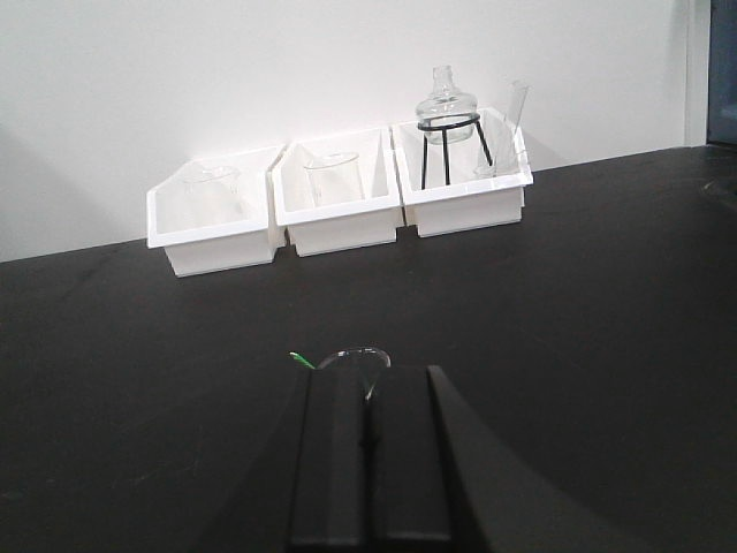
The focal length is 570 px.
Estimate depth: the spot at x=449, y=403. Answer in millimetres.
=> 101
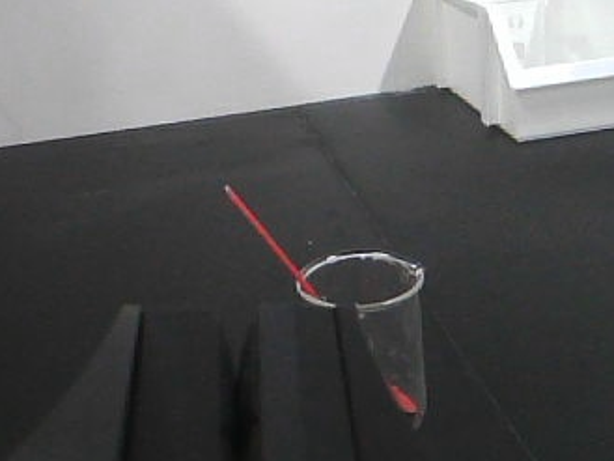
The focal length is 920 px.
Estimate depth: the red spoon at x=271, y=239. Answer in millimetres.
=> 651
